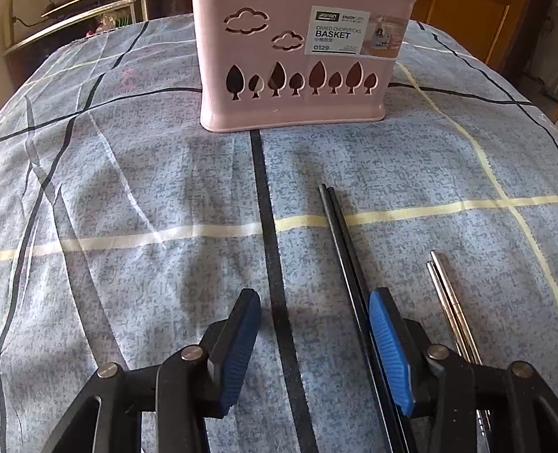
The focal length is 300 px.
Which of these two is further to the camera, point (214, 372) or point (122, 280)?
point (122, 280)

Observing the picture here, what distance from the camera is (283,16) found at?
14.2 cm

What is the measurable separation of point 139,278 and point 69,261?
0.164 ft

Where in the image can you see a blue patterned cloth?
(138, 182)

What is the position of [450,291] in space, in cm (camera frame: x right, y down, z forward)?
(8.5, 3.4, 12.8)

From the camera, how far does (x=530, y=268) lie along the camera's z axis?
134mm

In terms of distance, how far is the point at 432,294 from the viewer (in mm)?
130

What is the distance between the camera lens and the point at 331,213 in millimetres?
157

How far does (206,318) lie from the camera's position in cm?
12.3

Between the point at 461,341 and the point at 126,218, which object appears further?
the point at 126,218

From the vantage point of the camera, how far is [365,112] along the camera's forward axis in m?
0.210

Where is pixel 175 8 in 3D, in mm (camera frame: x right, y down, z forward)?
(-536, -1023, 1069)

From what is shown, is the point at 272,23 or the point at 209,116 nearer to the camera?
the point at 272,23

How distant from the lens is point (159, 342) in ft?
0.378

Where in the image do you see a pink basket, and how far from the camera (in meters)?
(297, 42), 0.159 meters

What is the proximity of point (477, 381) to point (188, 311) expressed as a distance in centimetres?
11.4

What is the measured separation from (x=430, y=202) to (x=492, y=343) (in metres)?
0.093

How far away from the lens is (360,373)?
0.361ft

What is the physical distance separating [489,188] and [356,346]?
0.153 m
